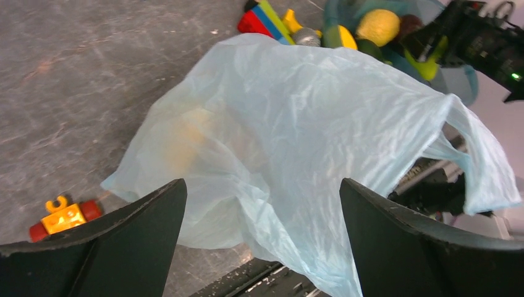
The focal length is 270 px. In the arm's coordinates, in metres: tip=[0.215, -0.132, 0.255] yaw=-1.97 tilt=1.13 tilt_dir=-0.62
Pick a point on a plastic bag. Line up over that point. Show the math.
Plastic bag: pixel (284, 119)
Where the gripper would land: (221, 189)
Gap right in the image ≈ 0.061 m
Gap up in the image ≈ 0.070 m
Image right, in the arm's axes = (cos(yaw), sin(yaw)) = (cos(-1.97), sin(-1.97)) = (-0.389, -0.921)
Image up, in the arm's axes = (-sin(yaw), cos(yaw)) = (0.921, -0.389)
Move = gap right * image right + gap up * image up = 0.061 * (-0.389, -0.921) + 0.070 * (0.921, -0.389) = (0.041, -0.083) m
Target = tip + move = (0.215, -0.132) + (0.041, -0.083) = (0.256, -0.215) m
Distance to move = sqrt(0.041^2 + (-0.083)^2) = 0.093 m
Lined up before the move (within 0.02 m)? 0.093 >= 0.02, so no
